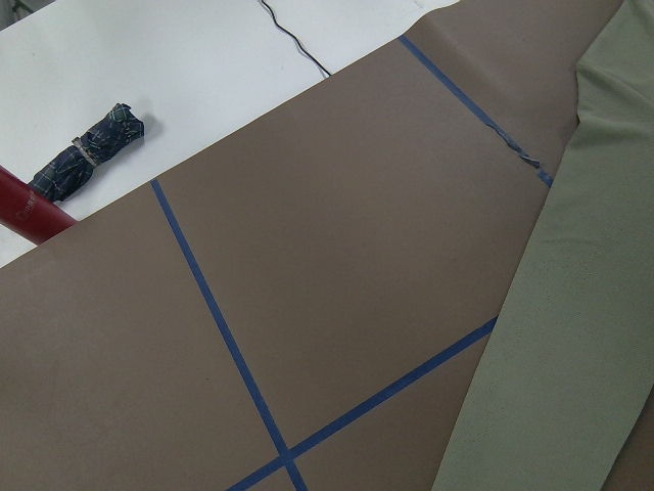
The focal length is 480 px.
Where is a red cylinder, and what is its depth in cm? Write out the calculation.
Location: (27, 215)
Opposite edges: (12, 230), (38, 194)
Span in pixels = sqrt((38 - 12)**2 + (230 - 194)**2) = 44 px
Real span ~ 6.1 cm
Distance = focal length * real span / span in pixels = 480 * 6.1 / 44 = 66.5 cm
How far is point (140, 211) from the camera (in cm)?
62.4
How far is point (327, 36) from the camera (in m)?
0.85
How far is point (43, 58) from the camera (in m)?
0.96
